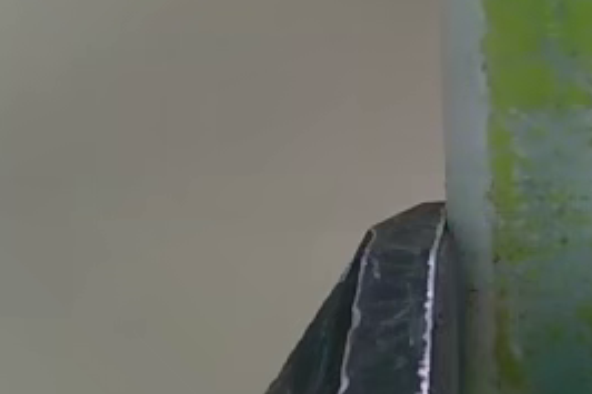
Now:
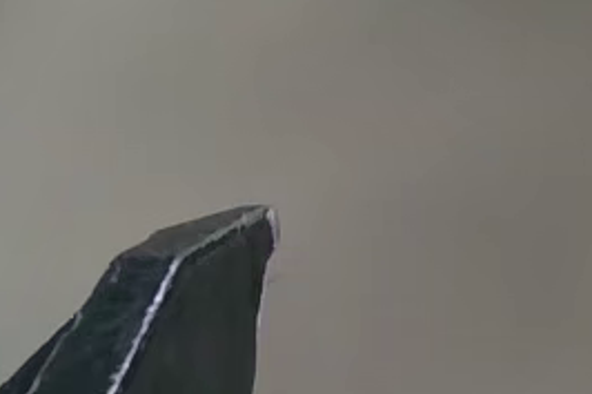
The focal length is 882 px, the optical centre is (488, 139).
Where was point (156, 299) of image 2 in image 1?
on the gripper
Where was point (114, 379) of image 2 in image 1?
on the gripper
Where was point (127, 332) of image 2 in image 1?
on the gripper
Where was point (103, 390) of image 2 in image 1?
on the gripper
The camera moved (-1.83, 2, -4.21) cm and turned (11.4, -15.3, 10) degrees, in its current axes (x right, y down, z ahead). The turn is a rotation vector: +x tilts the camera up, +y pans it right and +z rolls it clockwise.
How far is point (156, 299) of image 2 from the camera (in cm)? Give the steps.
Match in image 1: it moves with the camera, so can't triangulate
Depth by eye ≈ 7.0 cm
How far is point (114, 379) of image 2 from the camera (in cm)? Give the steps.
Match in image 1: it moves with the camera, so can't triangulate
Depth by eye ≈ 6.2 cm
